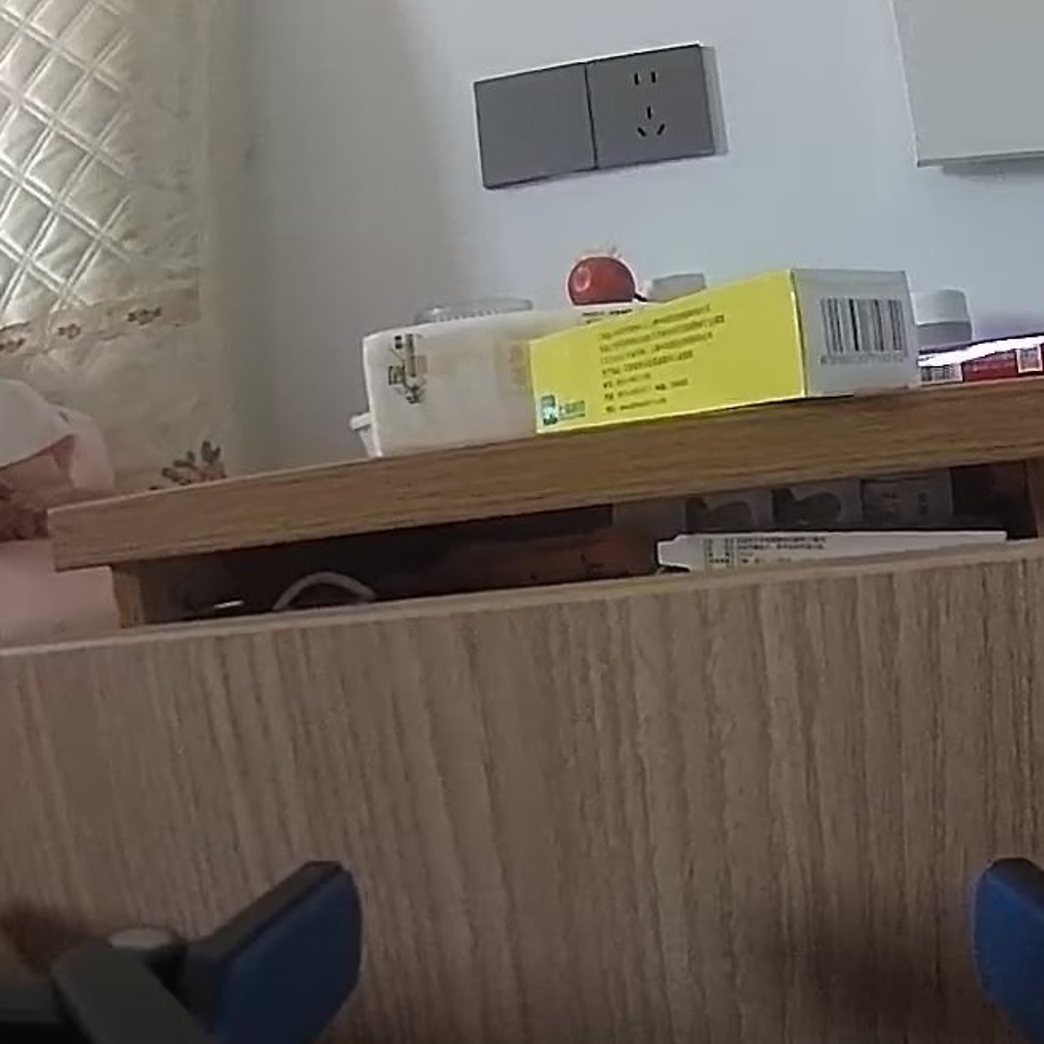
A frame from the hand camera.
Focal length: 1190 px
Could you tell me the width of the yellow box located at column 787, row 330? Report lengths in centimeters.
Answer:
3.8 centimeters
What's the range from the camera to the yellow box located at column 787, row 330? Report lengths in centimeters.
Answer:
35.0 centimeters
